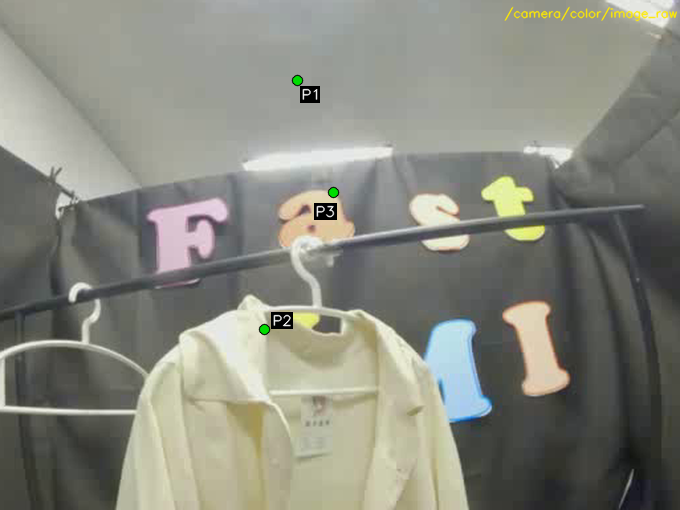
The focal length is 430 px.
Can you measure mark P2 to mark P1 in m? A string stretched from mark P2 to mark P1 would measure 2.33 m.
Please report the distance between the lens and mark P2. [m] Mark P2 has a depth from the camera of 0.40 m.
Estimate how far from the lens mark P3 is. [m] The z-distance from the camera to mark P3 is 1.42 m.
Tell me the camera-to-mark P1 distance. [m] The camera sees mark P1 at a depth of 2.35 m.
